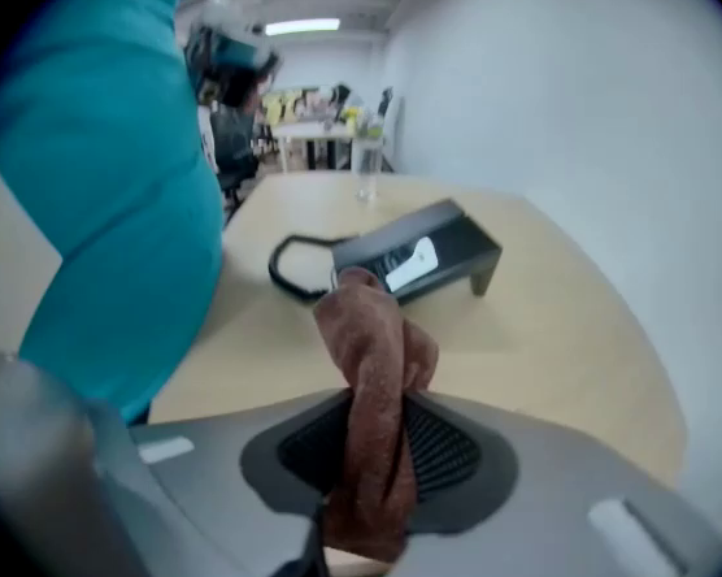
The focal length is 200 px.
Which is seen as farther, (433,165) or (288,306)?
(433,165)

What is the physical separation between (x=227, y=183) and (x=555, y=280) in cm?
212.7

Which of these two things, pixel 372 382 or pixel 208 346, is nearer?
pixel 372 382

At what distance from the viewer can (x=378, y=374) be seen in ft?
0.32

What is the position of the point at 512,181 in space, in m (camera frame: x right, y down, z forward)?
(0.725, -0.536, 0.731)

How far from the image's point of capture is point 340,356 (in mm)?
111

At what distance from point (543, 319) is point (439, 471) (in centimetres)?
32.3

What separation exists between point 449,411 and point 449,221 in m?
0.23

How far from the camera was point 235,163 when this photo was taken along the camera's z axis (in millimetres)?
1528

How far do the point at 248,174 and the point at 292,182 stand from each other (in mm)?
1534

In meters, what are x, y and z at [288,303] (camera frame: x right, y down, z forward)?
(-0.100, 0.020, 0.265)

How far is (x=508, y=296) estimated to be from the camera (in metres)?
0.27

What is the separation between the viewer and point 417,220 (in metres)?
0.25

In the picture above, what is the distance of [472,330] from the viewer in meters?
0.23

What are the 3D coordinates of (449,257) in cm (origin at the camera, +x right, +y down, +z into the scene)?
(10.0, -3.5, 20.7)

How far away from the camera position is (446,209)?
0.24m

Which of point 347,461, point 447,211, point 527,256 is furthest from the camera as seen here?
point 527,256

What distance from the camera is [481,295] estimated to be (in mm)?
271

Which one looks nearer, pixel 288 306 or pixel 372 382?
pixel 372 382

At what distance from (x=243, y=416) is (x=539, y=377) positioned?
311 millimetres

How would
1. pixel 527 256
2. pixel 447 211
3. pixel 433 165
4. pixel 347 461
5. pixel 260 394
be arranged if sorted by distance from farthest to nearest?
pixel 433 165
pixel 527 256
pixel 447 211
pixel 260 394
pixel 347 461

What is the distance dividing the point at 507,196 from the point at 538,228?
22.4 cm

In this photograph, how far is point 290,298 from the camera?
0.27 meters
